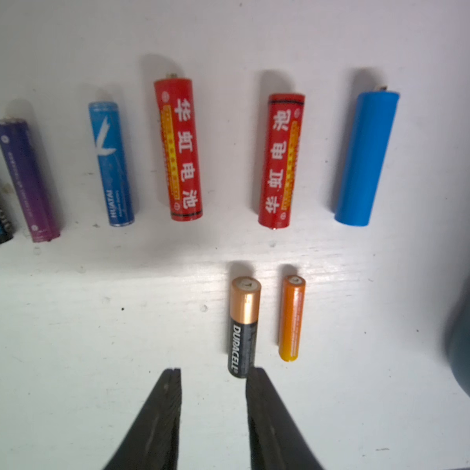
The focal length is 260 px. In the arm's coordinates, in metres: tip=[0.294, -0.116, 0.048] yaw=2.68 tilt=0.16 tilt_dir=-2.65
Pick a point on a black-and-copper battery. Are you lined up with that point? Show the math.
Black-and-copper battery: at (244, 325)
Where the gripper would land: (210, 310)
Error right in the image ~ 0.015 m
Error up in the image ~ 0.001 m
Image right, in the arm's axes = (cos(yaw), sin(yaw)) = (cos(2.68), sin(2.68)) = (-0.895, 0.445)
Image up, in the arm's axes = (-sin(yaw), cos(yaw)) = (-0.445, -0.895)
Move = error right * image right + error up * image up = 0.015 * (-0.895, 0.445) + 0.001 * (-0.445, -0.895) = (-0.014, 0.006) m
Target = tip + move = (0.294, -0.116) + (-0.014, 0.006) = (0.280, -0.110) m
Length of the move = sqrt((-0.014)**2 + 0.006**2) = 0.015 m
Lined up (within 0.02 m)? 0.015 < 0.02, so yes
